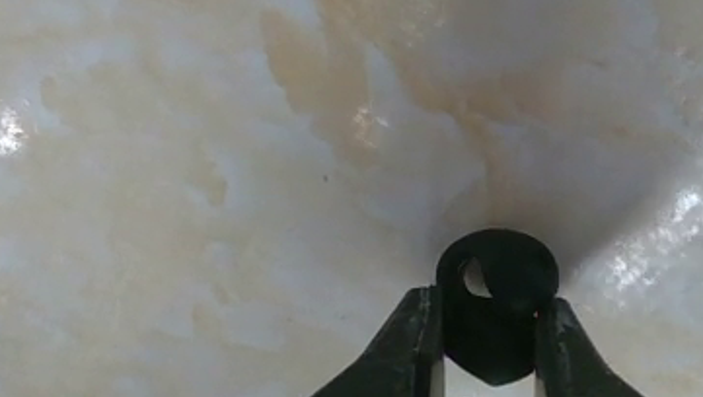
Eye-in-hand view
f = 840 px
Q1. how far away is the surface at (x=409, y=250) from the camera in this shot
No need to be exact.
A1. I'd say 16 cm.

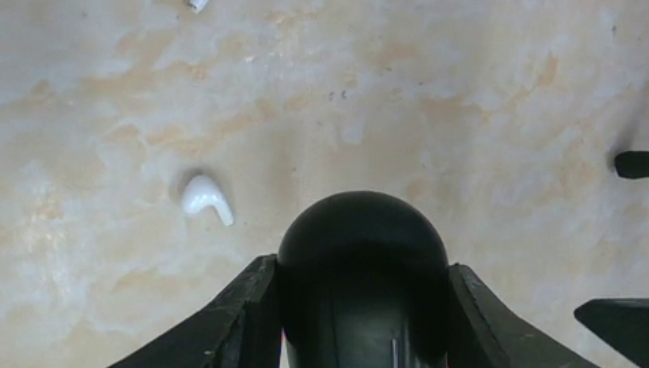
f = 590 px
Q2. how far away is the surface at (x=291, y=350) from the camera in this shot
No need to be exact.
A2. I'd say 10 cm.

